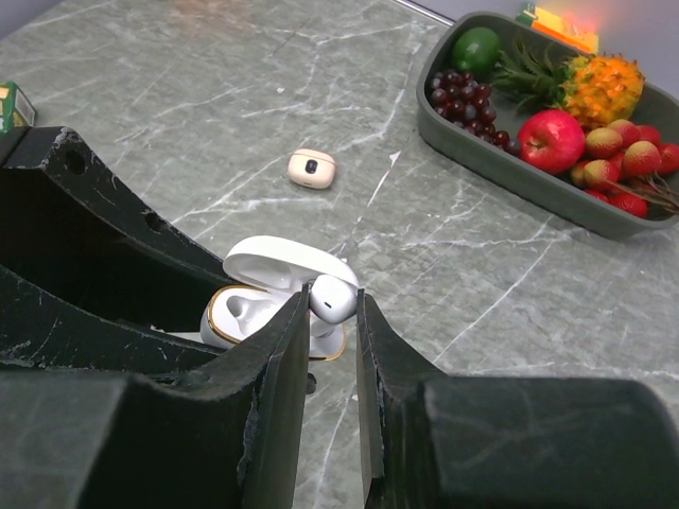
Q1. The earbud at (336, 300) or the little case at (313, 169), farther from camera?
A) the little case B) the earbud
A1. A)

Q2. depth of point (476, 191)
A) 92.6 cm B) 164.1 cm C) 52.3 cm D) 29.5 cm
A2. C)

Q3. Point (624, 216) vs point (326, 332): is the first one nearer the camera?
A) Yes B) No
A3. B)

